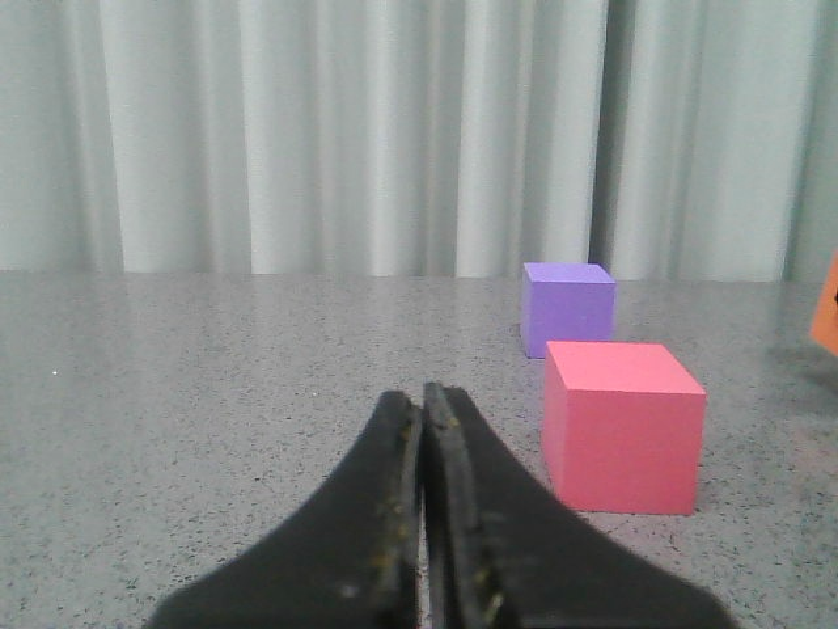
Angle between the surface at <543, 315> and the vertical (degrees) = 2
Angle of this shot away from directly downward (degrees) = 72
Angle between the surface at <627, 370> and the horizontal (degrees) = 1
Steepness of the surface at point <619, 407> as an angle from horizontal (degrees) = 89
